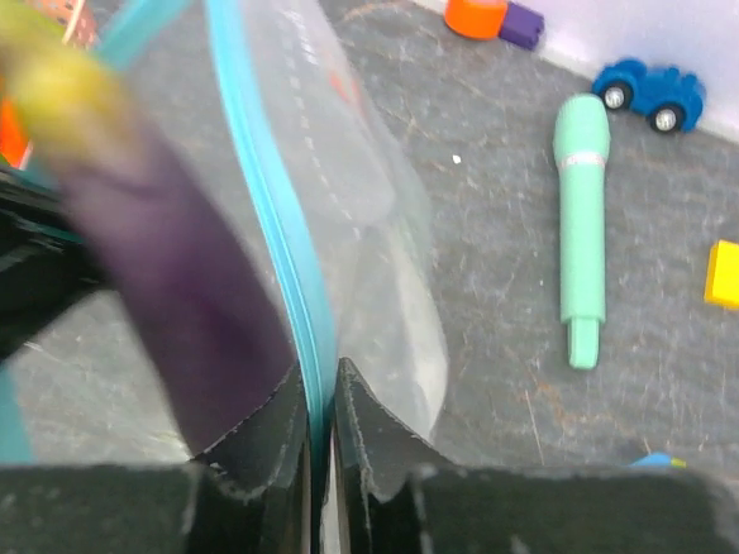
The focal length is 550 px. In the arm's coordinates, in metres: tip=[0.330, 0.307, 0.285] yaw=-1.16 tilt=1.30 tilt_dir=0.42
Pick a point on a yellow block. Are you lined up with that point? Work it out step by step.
Yellow block: pixel (732, 256)
Where the gripper would land, going straight down: (323, 366)
Gap right in the image ≈ 0.312 m
Gap up in the image ≈ 0.164 m
Image right, in the arm's axes = (cos(yaw), sin(yaw)) = (cos(-1.16), sin(-1.16)) = (0.399, -0.917)
Image up, in the arm's axes = (-sin(yaw), cos(yaw)) = (0.917, 0.399)
Move = gap right * image right + gap up * image up = 0.312 * (0.399, -0.917) + 0.164 * (0.917, 0.399) = (0.275, -0.221) m
New position = tip + move = (0.330, 0.307) + (0.275, -0.221) = (0.605, 0.086) m
Length of the move = sqrt(0.275^2 + (-0.221)^2) = 0.353 m
Lined up (within 0.02 m)? 0.353 >= 0.02, so no
